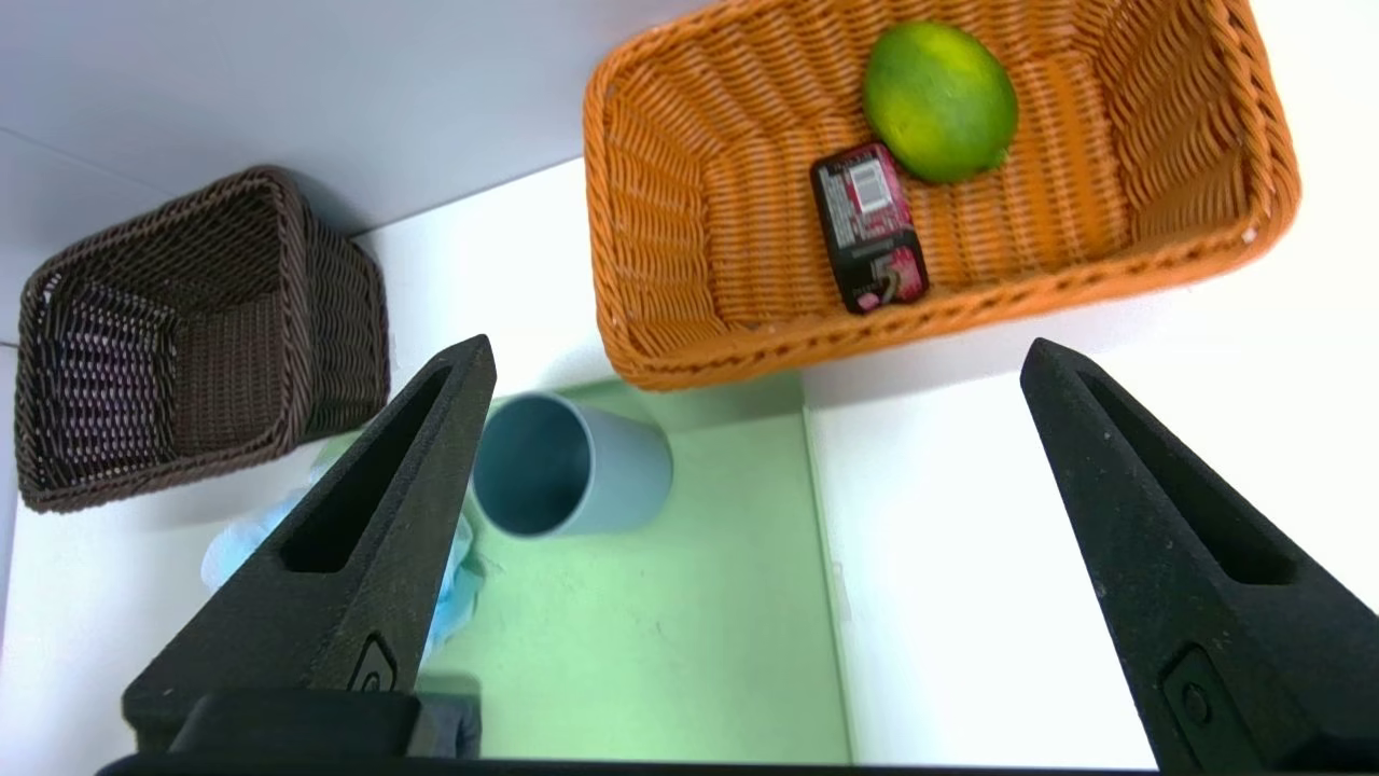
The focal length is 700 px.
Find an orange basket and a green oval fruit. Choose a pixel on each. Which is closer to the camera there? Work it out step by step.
Orange basket: pixel (734, 205), depth: about 42.6 cm
Green oval fruit: pixel (941, 100), depth: about 32.7 cm
Depths: 32.7 < 42.6
Closer to the camera: green oval fruit
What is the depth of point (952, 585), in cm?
35.6
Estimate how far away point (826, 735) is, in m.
0.364
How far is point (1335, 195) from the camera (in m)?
0.324
